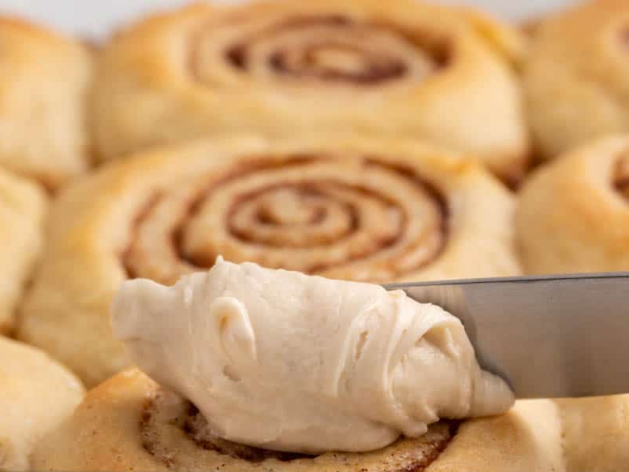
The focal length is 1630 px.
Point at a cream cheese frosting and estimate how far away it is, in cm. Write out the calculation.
Location: (304, 358)
Opposite edges: (114, 324), (511, 395)
Span in the image = sqrt((511 - 114)**2 + (395 - 324)**2) = 403 px
Real span ~ 5.7 cm
Depth = focal length * real span / span in the image = 1630 * 5.7 / 403 = 23.1 cm
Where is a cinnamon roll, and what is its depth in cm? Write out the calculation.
Location: (195, 448)
Opposite edges: (47, 436), (557, 448)
Span in the image = sqrt((557 - 47)**2 + (448 - 436)**2) = 510 px
Real span ~ 7.5 cm
Depth = focal length * real span / span in the image = 1630 * 7.5 / 510 = 24.0 cm
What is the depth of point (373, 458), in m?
0.235
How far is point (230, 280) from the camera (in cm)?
23.1
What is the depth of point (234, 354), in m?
0.229
